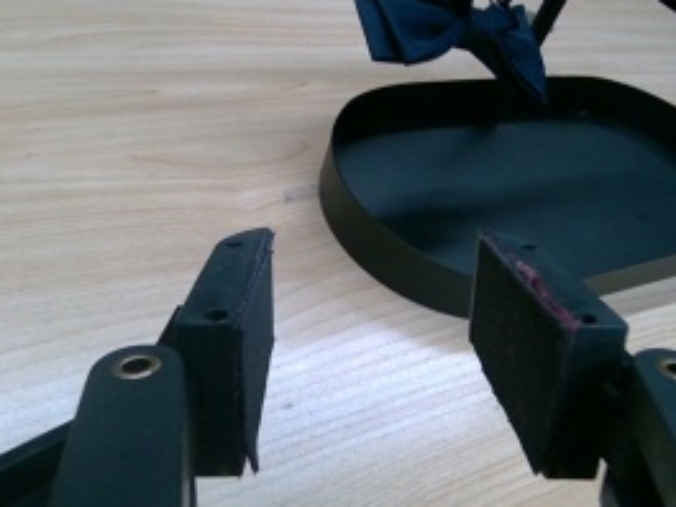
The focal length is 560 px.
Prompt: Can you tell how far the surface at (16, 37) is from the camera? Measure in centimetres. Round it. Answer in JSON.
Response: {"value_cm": 32}

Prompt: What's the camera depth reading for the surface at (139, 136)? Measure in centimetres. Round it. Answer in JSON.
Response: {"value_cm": 29}

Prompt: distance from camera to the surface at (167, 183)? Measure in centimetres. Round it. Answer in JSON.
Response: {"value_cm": 28}

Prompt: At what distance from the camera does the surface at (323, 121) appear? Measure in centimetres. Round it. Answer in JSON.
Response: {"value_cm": 34}

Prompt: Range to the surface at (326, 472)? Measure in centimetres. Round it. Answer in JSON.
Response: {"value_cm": 20}

